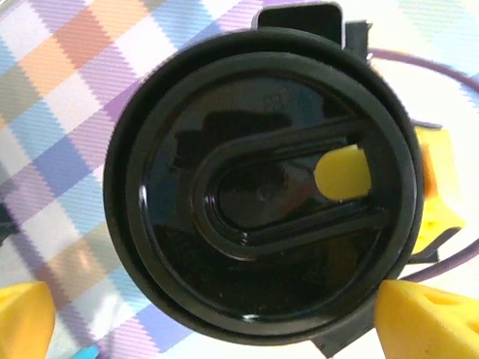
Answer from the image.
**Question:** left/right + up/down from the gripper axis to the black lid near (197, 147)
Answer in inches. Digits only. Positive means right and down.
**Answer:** (-0.2, -1.3)

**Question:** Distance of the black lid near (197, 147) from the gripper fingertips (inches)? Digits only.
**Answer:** 1.5

